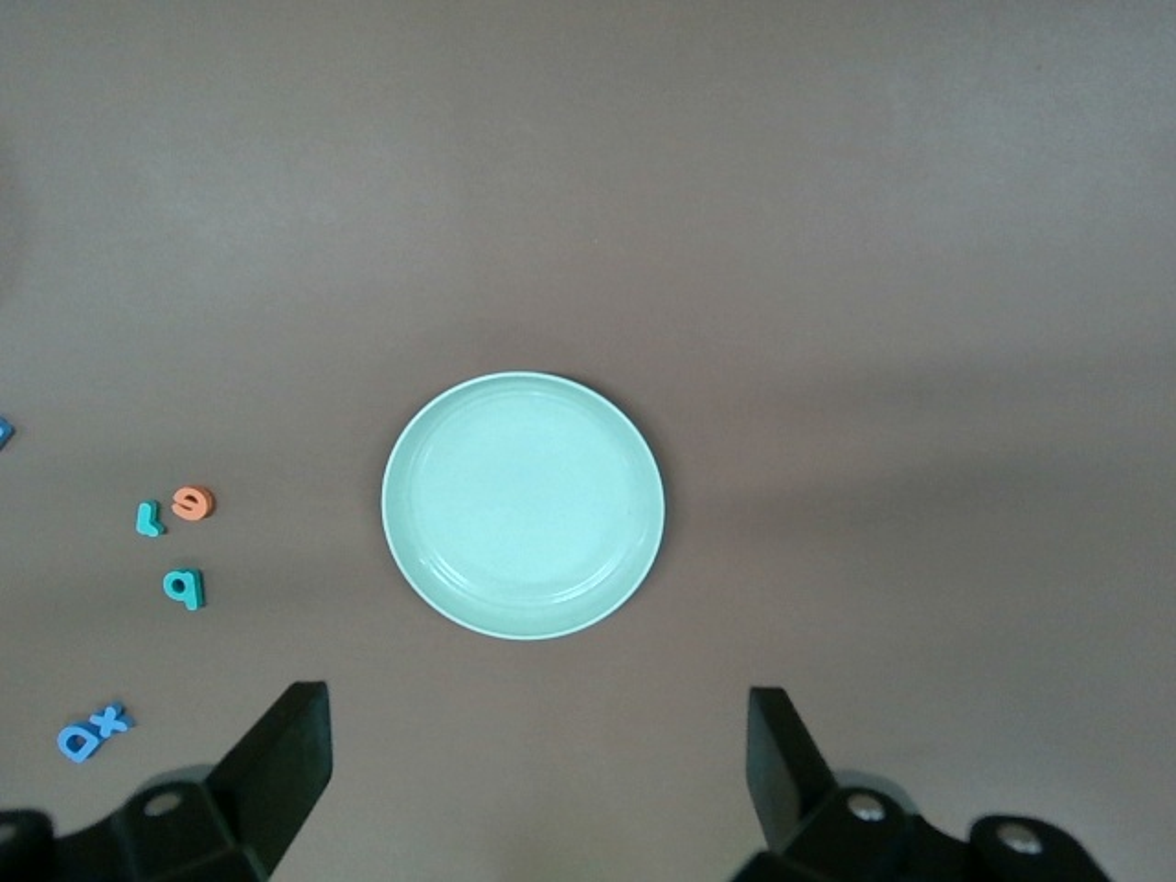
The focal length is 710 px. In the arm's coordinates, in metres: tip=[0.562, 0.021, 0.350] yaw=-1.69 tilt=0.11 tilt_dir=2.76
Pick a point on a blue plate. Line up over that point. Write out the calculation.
Blue plate: at (524, 497)
Spot straight below the gripper: (585, 421)
Gap right in the picture ≈ -0.046 m
Gap up in the picture ≈ -0.057 m
Picture right, in the arm's axes = (cos(yaw), sin(yaw)) = (cos(-1.69), sin(-1.69)) = (-0.119, -0.993)
Picture up, in the arm's axes = (-sin(yaw), cos(yaw)) = (0.993, -0.119)
Move = gap right · picture right + gap up · picture up = -0.046 · (-0.119, -0.993) + (-0.057) · (0.993, -0.119) = (-0.051, 0.052) m
Goal = tip + move = (0.562, 0.021) + (-0.051, 0.052) = (0.511, 0.073) m
Length of the move = √((-0.051)² + 0.052²) = 0.073 m
Lined up before the move (within 0.02 m)? 0.073 ≥ 0.02, so no
